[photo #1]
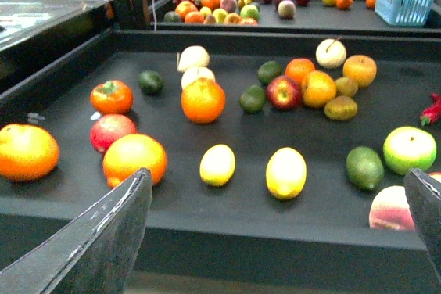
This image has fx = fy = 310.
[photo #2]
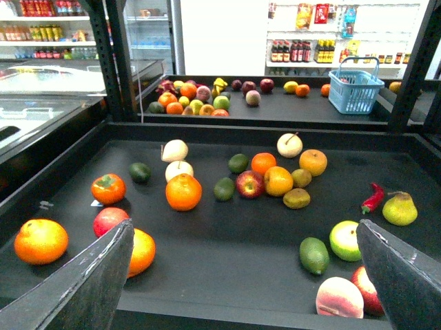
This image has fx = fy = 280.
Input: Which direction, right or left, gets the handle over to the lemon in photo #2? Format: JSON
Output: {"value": "left"}
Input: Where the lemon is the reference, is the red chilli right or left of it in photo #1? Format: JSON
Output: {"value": "right"}
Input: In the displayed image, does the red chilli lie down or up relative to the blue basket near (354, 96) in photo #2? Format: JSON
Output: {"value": "down"}
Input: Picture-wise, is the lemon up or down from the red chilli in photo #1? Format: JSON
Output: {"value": "down"}
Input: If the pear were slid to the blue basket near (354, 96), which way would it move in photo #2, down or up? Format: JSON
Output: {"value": "up"}
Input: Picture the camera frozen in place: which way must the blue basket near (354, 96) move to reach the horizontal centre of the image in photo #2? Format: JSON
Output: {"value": "left"}
